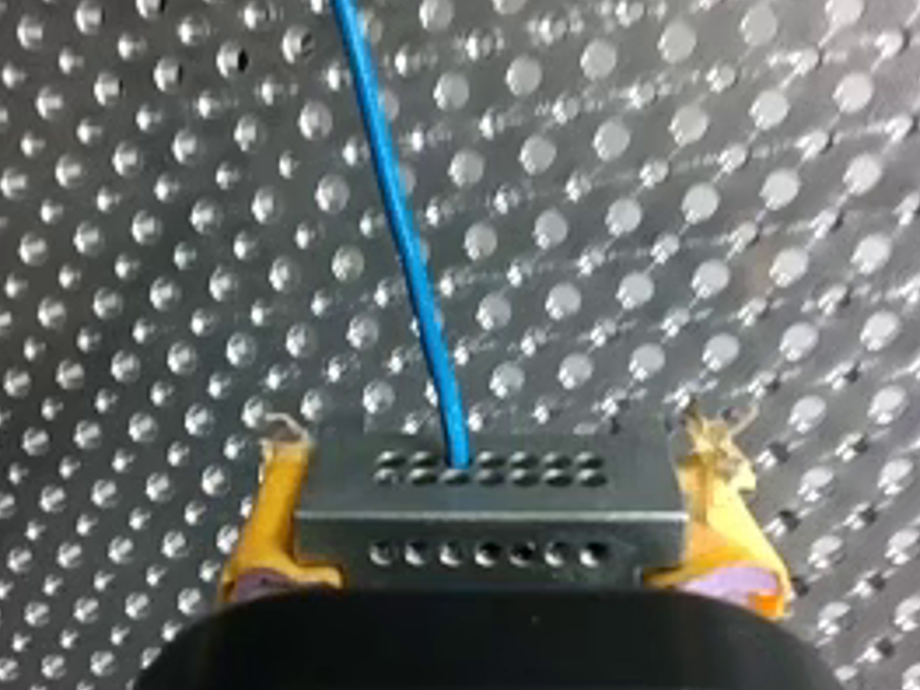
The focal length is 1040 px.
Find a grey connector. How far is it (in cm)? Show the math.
Location: (484, 530)
Endpoints: (292, 519), (679, 498)
Span in pixels = √((679 - 292)² + (519 - 498)²) = 388 px
Real span ≈ 4.3 cm
Distance from the camera = focal length × real span / span in pixels = 1040 × 4.3 / 388 = 11.5 cm
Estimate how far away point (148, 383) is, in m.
0.33
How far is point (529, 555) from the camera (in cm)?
11.7
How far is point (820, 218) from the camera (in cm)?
26.9
